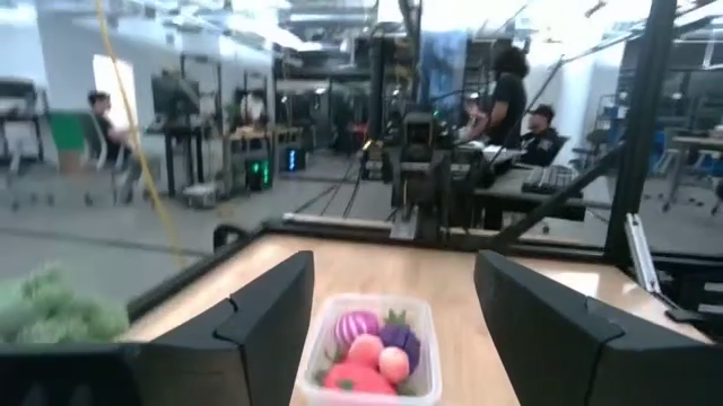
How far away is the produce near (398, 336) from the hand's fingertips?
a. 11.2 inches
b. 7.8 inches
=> a
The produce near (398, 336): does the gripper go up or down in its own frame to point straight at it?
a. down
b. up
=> a
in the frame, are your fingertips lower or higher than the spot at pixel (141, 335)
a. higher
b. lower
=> a
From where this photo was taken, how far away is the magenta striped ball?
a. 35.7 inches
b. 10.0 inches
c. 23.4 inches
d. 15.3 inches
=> d
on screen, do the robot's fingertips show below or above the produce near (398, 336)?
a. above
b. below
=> a
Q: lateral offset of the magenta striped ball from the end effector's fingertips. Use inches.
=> 0.7 inches to the left
